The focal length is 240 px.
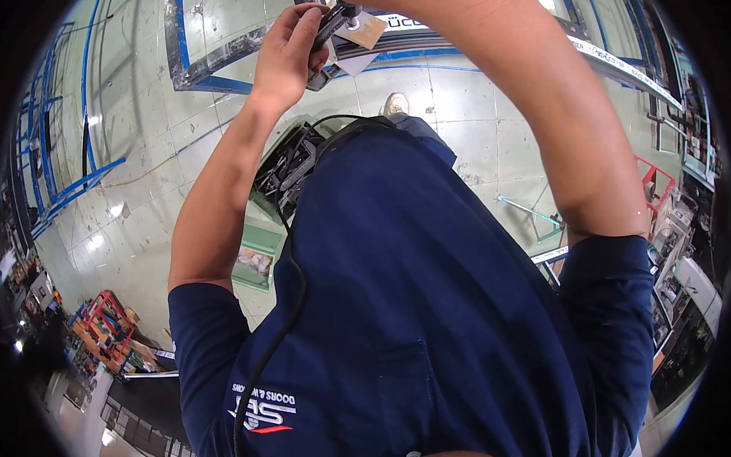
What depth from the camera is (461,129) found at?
1.255 metres

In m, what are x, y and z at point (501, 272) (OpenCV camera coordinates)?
(0.096, 0.031, 0.148)

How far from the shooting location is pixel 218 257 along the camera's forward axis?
0.246 metres

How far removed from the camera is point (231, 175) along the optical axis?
0.745 ft

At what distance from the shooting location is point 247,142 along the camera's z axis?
0.224 meters

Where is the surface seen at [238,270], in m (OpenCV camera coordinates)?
(-0.858, 0.279, 1.442)

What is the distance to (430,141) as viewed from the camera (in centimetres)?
48.8

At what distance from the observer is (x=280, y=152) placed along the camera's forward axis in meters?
1.092

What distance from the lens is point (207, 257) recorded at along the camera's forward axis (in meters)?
0.229

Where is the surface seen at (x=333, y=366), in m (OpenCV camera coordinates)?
(-0.020, 0.087, 0.132)

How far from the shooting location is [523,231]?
1585 millimetres

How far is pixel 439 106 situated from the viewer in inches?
46.71
